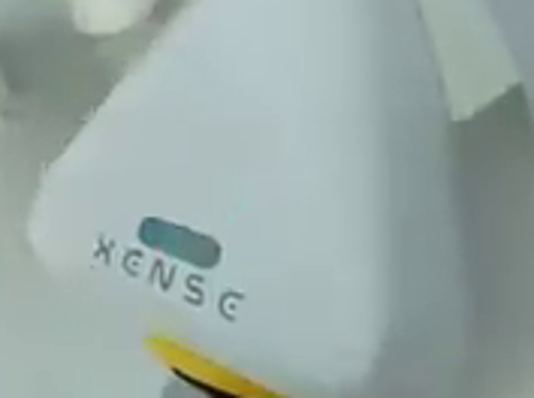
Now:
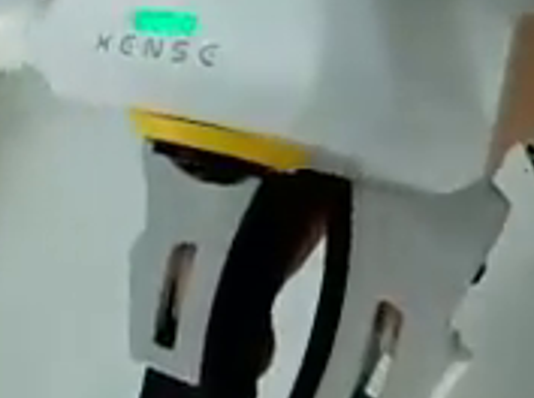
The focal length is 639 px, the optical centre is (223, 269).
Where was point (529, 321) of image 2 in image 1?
out of view
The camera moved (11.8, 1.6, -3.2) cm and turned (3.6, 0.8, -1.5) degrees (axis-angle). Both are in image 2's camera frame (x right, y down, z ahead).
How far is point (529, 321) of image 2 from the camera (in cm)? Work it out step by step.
Match in image 1: out of view, so can't triangulate
Depth by eye ≈ 30.7 cm
